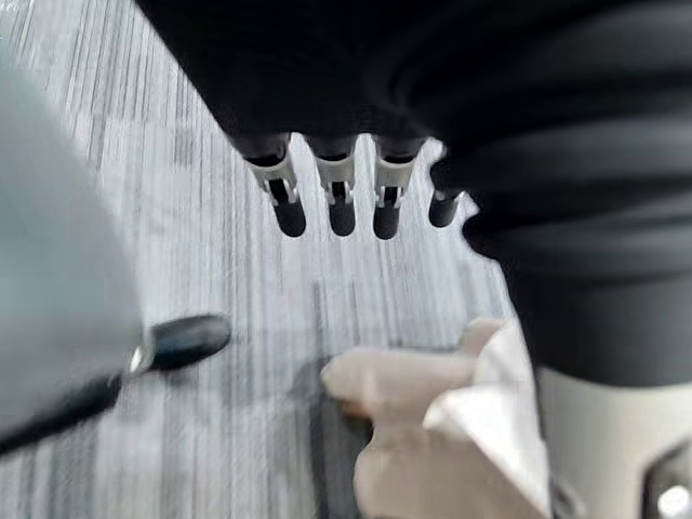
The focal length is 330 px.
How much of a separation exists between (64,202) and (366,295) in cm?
51.2

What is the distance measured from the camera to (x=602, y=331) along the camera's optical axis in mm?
65

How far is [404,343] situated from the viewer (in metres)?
0.646

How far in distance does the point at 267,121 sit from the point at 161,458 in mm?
563

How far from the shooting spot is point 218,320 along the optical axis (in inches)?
20.54

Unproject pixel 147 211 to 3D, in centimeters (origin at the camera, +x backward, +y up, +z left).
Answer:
(-54.4, 9.6, 34.4)

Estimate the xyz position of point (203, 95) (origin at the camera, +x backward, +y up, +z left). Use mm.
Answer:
(-86, 45, 40)

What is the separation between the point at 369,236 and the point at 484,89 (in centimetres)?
62.0

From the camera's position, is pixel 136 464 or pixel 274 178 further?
pixel 136 464

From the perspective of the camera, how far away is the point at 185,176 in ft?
1.899

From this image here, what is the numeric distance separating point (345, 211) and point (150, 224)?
498mm

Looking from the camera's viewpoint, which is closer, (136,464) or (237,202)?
(136,464)

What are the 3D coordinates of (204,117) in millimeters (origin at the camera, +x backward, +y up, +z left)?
(-615, 286, 282)

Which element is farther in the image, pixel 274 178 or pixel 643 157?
pixel 274 178

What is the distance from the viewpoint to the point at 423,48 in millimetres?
54

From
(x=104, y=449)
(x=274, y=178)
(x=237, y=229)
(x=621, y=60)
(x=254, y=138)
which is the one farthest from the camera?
(x=237, y=229)

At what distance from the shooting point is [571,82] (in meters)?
0.048

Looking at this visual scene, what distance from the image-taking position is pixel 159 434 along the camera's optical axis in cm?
48.4

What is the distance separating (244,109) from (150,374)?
1.761ft

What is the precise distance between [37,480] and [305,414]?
36.1 centimetres

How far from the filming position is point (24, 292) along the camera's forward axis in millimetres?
142

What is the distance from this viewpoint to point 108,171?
537 millimetres

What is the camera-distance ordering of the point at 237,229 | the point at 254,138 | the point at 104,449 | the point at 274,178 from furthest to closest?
the point at 237,229
the point at 104,449
the point at 274,178
the point at 254,138
